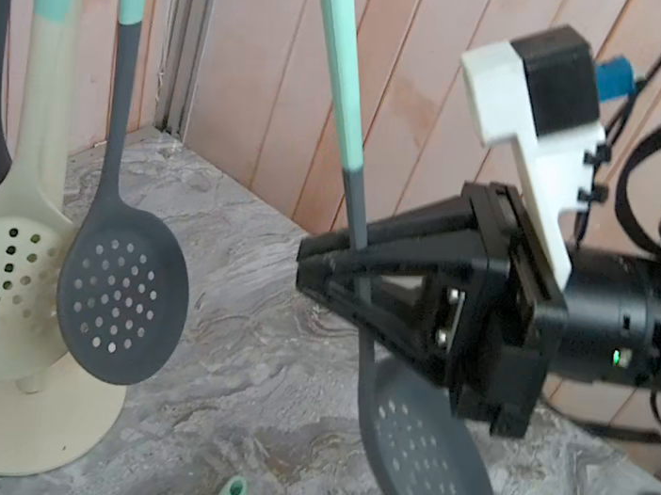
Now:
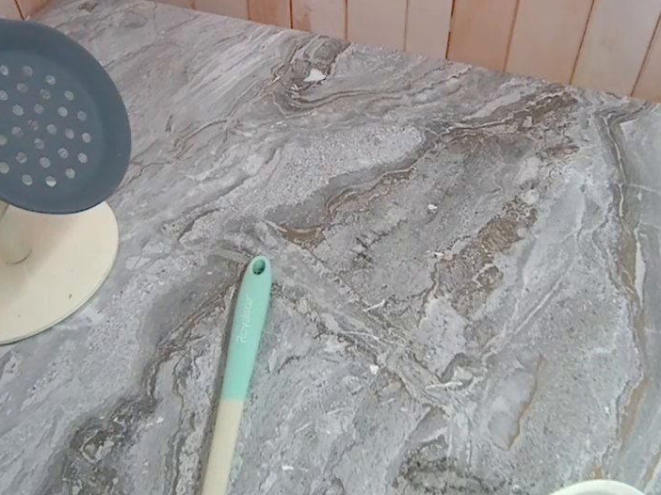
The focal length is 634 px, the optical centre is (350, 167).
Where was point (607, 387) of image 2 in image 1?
out of view
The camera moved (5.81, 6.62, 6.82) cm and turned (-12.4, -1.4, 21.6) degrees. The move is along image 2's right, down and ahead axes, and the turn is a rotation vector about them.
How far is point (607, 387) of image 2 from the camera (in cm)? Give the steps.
In image 1: out of view, so can't triangulate
Estimated depth: about 38.7 cm
